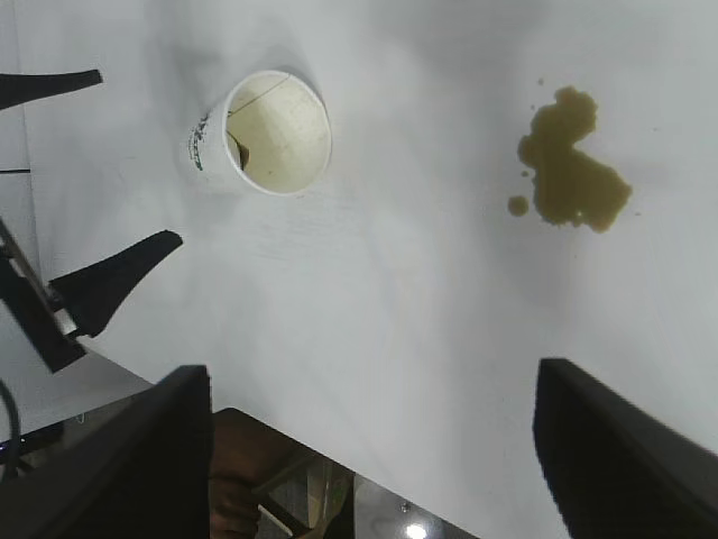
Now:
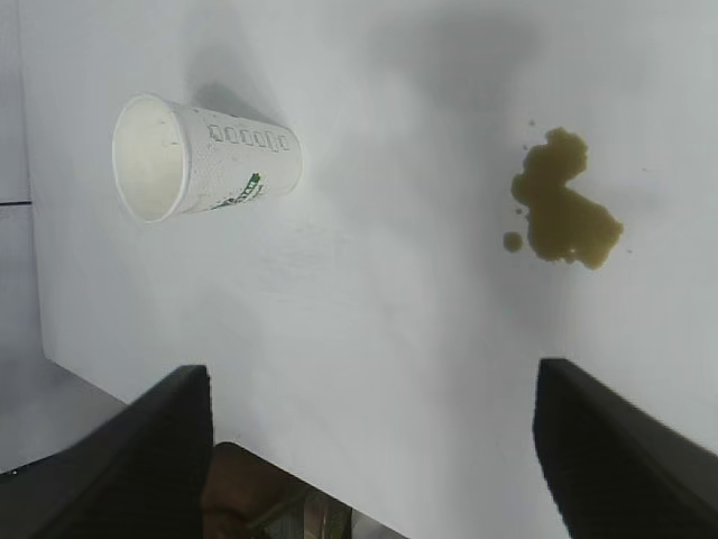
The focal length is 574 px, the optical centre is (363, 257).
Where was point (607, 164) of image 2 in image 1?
[617, 124]
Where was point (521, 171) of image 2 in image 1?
[528, 132]
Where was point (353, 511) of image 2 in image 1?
[356, 475]
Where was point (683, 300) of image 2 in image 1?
[691, 263]
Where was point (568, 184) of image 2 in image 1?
[576, 145]
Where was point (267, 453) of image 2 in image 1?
[270, 419]
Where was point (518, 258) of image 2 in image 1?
[524, 222]
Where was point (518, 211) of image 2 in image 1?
[525, 174]
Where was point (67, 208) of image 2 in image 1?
[67, 176]
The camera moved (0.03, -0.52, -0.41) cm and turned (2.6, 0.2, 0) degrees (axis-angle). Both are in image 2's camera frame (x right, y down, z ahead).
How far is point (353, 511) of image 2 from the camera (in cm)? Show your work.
Same point in image 1: (356, 475)
Lens distortion: small
With the camera's turn undone = (356, 475) rotated by (-2.6, -0.2, 0) degrees = (354, 505)
Shift in y = 505 − 511 = -6 px, too small to triangulate
Depth ≈ 42.6 cm
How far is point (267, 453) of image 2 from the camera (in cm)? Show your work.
Same point in image 1: (270, 419)
Lens distortion: small
With the camera's turn undone = (270, 419) rotated by (-2.6, -0.2, 0) degrees = (267, 448)
Shift in y = 448 − 453 = -5 px, too small to triangulate
Depth ≈ 47.7 cm
